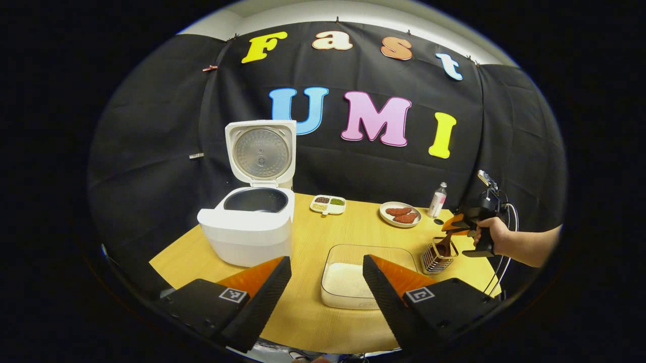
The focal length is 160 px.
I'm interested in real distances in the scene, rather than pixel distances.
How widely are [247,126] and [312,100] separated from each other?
444 millimetres

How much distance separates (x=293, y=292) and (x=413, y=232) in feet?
1.625

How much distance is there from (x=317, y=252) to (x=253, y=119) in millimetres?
838

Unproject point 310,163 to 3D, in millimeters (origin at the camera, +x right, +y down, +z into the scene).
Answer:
(-74, -133, 848)

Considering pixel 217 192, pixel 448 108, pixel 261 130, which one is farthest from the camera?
pixel 217 192

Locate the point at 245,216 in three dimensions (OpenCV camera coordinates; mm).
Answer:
(-172, 77, 313)

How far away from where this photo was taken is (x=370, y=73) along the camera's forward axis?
0.625m

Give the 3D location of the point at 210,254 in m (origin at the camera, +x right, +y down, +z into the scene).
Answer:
(-0.354, 0.246, 0.364)

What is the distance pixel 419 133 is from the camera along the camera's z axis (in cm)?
70.5

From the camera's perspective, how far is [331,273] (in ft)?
1.137

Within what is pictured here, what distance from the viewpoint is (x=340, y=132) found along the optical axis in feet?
2.563

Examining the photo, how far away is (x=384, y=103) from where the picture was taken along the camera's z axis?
681 millimetres

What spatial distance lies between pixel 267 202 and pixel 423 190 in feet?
2.639

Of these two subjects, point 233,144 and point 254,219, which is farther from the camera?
point 233,144

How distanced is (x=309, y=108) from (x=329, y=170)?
1.281 feet

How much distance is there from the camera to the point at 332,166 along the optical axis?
33.34 inches

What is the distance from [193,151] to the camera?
29.38 inches

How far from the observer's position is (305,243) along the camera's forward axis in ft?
1.615

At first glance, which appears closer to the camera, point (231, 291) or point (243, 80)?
point (231, 291)

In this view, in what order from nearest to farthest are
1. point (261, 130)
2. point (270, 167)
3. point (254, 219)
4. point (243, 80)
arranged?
point (254, 219) < point (261, 130) < point (270, 167) < point (243, 80)

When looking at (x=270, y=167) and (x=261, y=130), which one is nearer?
(x=261, y=130)

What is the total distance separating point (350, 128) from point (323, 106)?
19.6 cm

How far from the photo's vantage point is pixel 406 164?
78.1cm
